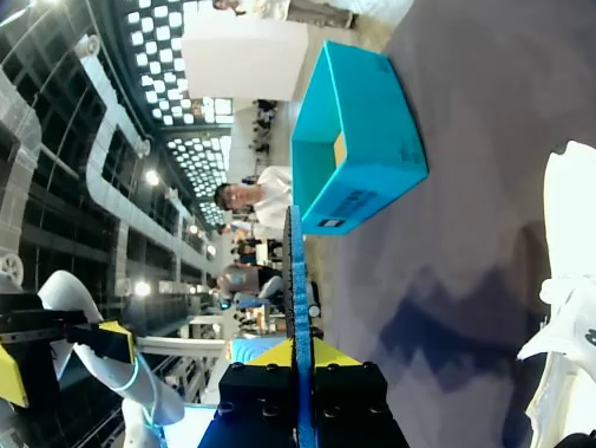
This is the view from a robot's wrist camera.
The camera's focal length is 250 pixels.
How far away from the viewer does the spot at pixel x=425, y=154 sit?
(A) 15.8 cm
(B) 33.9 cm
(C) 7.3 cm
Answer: (B) 33.9 cm
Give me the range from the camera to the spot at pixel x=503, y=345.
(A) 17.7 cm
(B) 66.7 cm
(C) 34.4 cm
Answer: (A) 17.7 cm
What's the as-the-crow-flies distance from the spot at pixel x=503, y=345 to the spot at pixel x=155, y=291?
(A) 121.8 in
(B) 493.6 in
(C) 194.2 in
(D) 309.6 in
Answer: (D) 309.6 in
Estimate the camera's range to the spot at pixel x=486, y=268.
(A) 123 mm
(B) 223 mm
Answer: (B) 223 mm
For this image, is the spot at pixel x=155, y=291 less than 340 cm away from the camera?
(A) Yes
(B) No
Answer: (B) No
